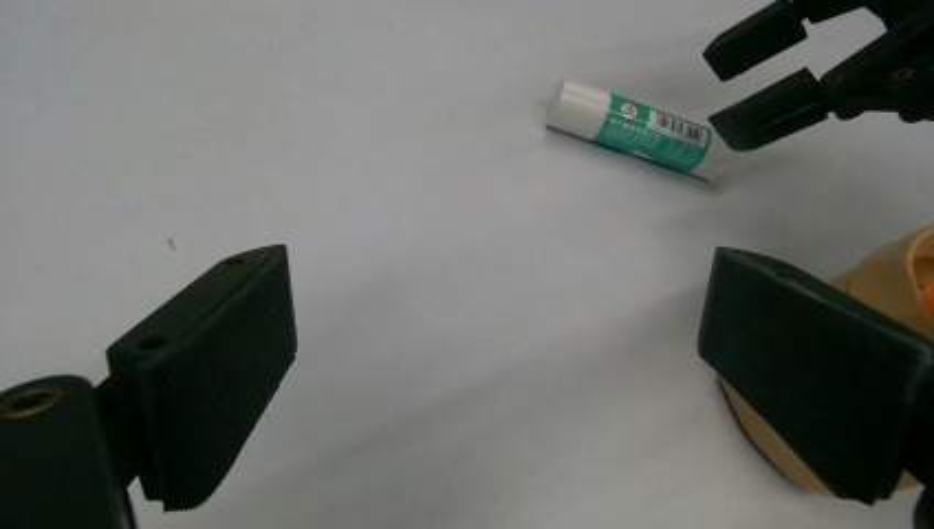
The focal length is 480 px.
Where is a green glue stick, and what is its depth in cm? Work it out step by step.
Location: (591, 113)
Endpoints: (554, 100), (726, 161)
Apparent size = √((726 − 554)² + (161 − 100)²) = 182 px
Actual size ≈ 9.6 cm
Depth = focal length × actual size / apparent size = 480 × 9.6 / 182 = 25.3 cm
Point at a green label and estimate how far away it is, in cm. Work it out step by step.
Location: (644, 131)
Endpoints: (607, 119), (704, 153)
Apparent size = √((704 − 607)² + (153 − 119)²) = 103 px
Actual size ≈ 5.4 cm
Depth = focal length × actual size / apparent size = 480 × 5.4 / 103 = 25.2 cm
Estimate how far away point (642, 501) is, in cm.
16.6
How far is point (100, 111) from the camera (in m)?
0.200
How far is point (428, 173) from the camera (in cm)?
22.3
